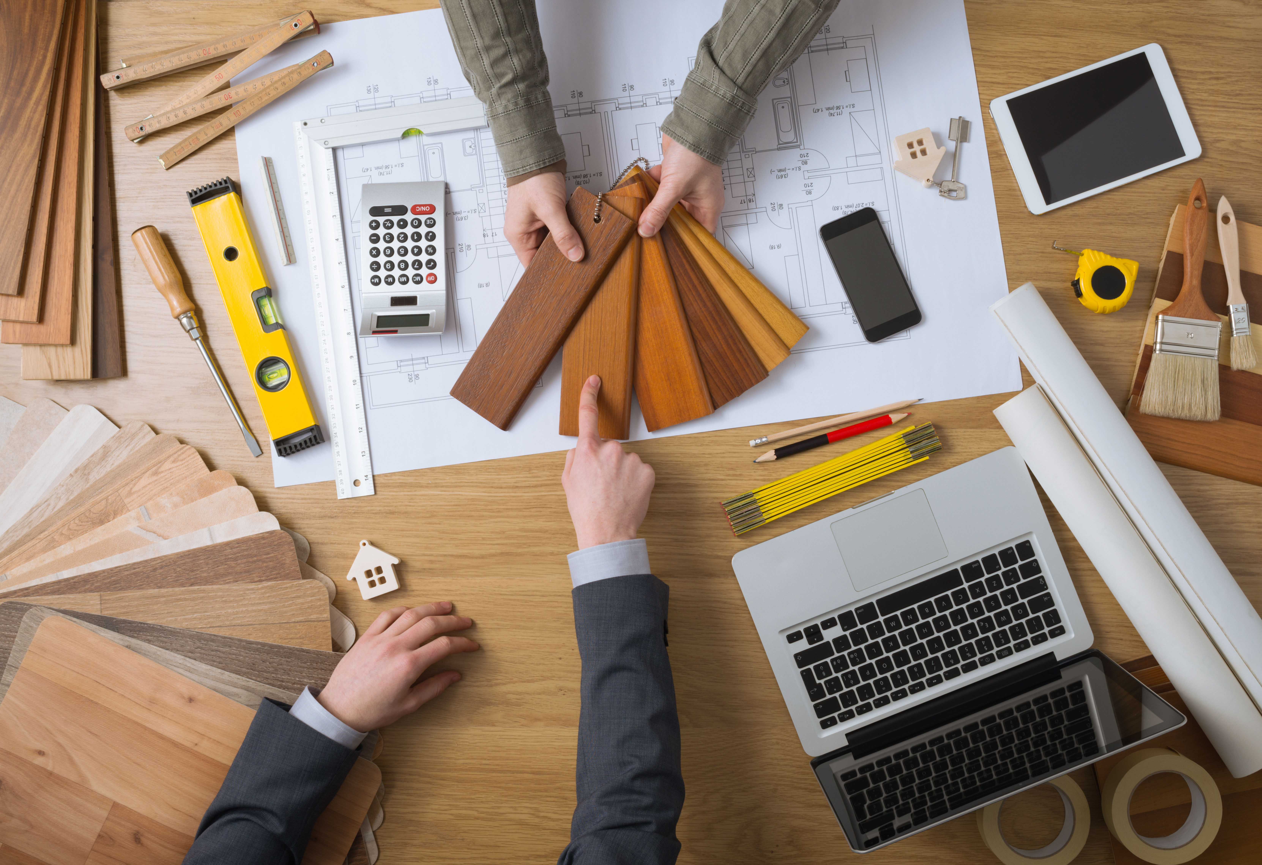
the laminate flooring sample @ (606, 333) / the laptop keyboard @ (926, 633) distance:
44.3 cm
estimated depth of the laminate flooring sample @ (606, 333):
85.1 cm
the point at (465, 116) range from camera:
89.5 cm
the silver laptop @ (936, 652) distance from viewpoint:
82.3 cm
far object the point at (988, 214) vs the point at (631, 740):
the point at (988, 214)
the silver laptop @ (936, 652) ↔ the yellow spirit level @ (254, 317) distance:
79.6 cm
estimated depth of the laptop keyboard @ (926, 633):
82.7 cm
depth reading for the yellow spirit level @ (254, 317):
89.6 cm
